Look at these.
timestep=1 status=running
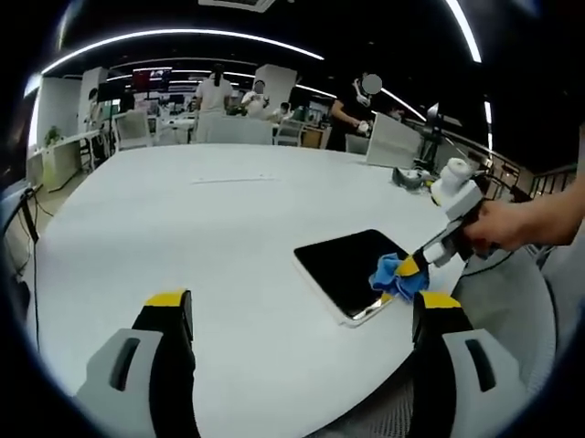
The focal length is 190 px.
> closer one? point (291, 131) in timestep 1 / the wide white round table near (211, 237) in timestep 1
wide white round table near (211, 237) in timestep 1
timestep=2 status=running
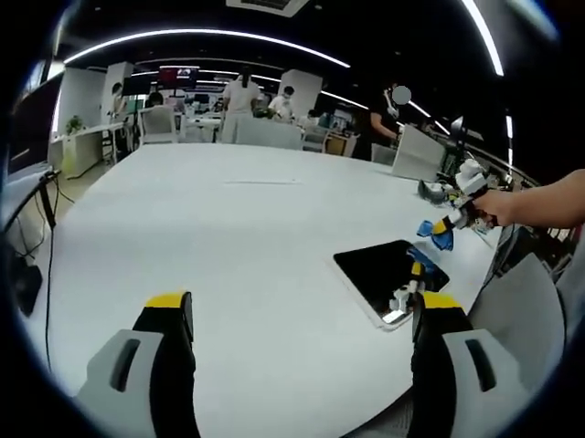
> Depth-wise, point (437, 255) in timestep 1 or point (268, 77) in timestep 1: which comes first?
point (437, 255) in timestep 1
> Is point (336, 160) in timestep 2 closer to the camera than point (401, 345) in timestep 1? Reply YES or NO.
NO
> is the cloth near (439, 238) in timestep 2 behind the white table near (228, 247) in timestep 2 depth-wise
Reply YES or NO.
YES
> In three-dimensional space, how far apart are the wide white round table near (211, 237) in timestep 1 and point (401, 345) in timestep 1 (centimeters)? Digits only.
35.2
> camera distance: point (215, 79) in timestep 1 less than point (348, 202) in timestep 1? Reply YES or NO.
NO
